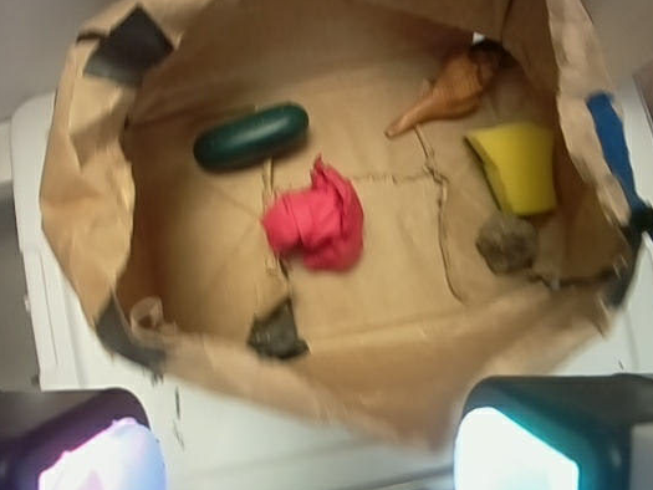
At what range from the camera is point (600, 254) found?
18.9 cm

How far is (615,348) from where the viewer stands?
277 mm

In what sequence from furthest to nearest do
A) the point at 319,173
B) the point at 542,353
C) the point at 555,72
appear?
the point at 319,173
the point at 555,72
the point at 542,353

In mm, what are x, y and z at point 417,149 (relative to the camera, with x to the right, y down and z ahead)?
(61, -64, 285)

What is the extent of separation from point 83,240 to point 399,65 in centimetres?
23.7

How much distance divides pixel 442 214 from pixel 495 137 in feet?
0.186

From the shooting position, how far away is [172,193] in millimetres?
267

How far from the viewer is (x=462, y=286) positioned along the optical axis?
0.886ft

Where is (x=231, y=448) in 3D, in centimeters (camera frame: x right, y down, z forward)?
(-6.0, 13.0, 25.0)

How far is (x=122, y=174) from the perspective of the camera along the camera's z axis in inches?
6.81

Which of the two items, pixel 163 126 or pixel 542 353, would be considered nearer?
pixel 542 353

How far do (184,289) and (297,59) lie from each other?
17.1 cm

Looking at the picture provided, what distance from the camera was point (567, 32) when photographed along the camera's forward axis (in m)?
0.177

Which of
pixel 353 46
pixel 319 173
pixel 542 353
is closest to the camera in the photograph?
pixel 542 353

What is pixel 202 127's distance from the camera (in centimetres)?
27.5

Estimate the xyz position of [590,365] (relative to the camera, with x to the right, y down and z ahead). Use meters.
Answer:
(0.178, 0.080, 0.274)

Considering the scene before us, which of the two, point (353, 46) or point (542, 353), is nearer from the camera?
point (542, 353)

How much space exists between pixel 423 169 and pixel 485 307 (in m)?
0.099

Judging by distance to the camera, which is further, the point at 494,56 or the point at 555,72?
the point at 494,56

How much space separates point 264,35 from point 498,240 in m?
0.193

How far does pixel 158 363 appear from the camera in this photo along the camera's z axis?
0.457ft

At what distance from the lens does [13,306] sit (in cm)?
32.6

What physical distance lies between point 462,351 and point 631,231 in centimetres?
12.5
